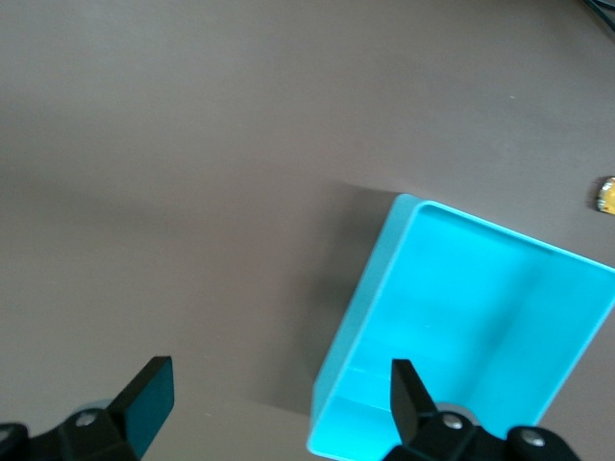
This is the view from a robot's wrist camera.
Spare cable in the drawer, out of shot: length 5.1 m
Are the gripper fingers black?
Yes, mostly black.

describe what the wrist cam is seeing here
An open, bright blue plastic container sits tilted on a plain grey-brown surface, with two black gripper fingers coming in from the bottom edge. A small yellow object is cut off at the right edge, and something thin and dark pokes in at the top right corner.

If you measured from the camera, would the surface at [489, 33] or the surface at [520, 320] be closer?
the surface at [489, 33]

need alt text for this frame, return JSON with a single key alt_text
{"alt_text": "Black gripper fingers at the bottom of the frame, one overlapping an empty bright blue container on a grey-brown surface"}

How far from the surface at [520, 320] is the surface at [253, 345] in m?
0.359 meters

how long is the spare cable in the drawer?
The spare cable is 5.1 m long.

